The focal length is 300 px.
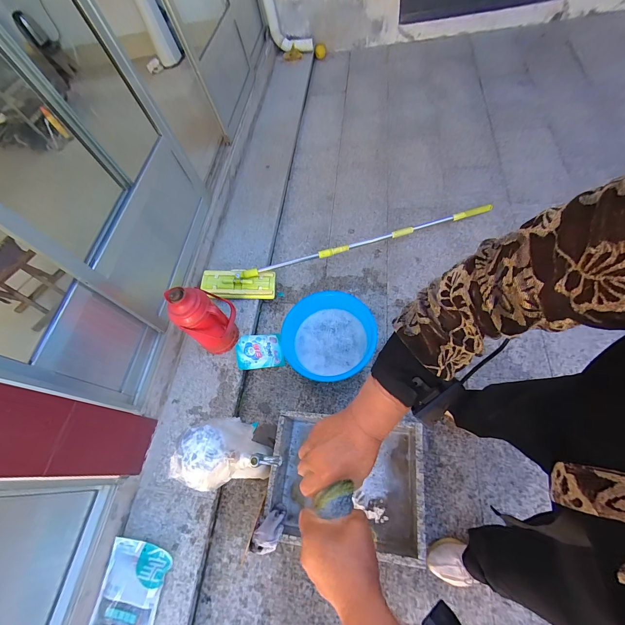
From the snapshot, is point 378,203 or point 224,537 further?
point 378,203

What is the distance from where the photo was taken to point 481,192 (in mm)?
1534

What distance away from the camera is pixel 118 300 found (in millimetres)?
1049

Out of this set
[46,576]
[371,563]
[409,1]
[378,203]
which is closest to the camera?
[371,563]

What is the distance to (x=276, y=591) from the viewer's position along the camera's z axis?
3.122ft

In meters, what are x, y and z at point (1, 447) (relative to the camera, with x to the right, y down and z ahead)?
(-0.710, 0.309, 0.689)

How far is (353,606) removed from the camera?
0.901 feet

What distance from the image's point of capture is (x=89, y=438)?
90.0cm

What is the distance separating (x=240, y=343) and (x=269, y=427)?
0.357 m

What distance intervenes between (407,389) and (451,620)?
0.653ft

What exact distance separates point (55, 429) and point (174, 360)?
48.8 centimetres

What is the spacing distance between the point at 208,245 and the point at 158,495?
3.559 feet

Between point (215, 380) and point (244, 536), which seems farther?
point (215, 380)

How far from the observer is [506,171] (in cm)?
157.3

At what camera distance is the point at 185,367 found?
1.273 m

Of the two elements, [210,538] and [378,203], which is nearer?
[210,538]

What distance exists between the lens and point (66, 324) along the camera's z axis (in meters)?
0.917

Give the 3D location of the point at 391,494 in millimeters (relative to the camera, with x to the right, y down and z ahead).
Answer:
(256, 590, 977)

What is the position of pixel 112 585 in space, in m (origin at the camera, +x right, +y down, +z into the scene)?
(-0.616, 0.838, 0.926)

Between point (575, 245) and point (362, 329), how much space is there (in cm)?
108.5

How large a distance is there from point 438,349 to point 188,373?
116.2cm

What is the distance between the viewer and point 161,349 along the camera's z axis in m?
1.228

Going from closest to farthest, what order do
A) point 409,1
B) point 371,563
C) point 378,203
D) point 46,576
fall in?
point 371,563 → point 46,576 → point 378,203 → point 409,1
